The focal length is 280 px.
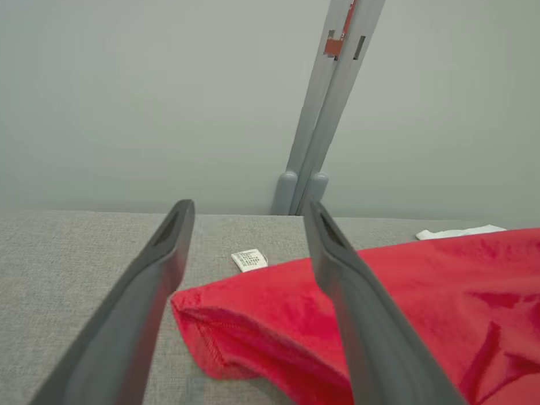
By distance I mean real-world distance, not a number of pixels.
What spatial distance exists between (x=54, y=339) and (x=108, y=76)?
1.297 ft

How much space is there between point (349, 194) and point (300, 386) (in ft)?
1.69

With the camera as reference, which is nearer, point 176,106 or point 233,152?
point 176,106

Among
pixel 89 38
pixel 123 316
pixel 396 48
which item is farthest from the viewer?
pixel 396 48

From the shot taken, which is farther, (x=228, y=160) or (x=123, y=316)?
(x=228, y=160)

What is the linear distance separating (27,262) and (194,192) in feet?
1.28

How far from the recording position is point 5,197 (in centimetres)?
51.8

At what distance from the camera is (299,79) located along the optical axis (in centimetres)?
46.0

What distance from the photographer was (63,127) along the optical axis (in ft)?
1.47

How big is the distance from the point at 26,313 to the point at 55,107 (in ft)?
1.31

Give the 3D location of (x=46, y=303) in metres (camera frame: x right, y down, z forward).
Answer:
(-0.152, 0.069, 0.174)

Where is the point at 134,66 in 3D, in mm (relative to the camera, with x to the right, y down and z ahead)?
(-207, -211, 405)

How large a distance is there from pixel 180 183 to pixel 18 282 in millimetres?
389

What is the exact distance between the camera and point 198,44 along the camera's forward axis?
401 millimetres

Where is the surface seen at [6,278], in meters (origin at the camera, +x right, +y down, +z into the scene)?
(-0.192, 0.056, 0.181)

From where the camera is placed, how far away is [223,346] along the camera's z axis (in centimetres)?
17.2

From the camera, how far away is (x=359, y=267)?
7.6 cm

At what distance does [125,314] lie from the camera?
0.06 m

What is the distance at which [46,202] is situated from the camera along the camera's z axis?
537 mm

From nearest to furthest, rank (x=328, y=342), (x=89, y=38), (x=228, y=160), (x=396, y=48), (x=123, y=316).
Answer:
(x=123, y=316) < (x=328, y=342) < (x=89, y=38) < (x=396, y=48) < (x=228, y=160)

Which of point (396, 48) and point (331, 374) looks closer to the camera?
point (331, 374)

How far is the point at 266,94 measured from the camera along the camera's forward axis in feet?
1.53

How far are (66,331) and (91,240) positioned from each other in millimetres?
82
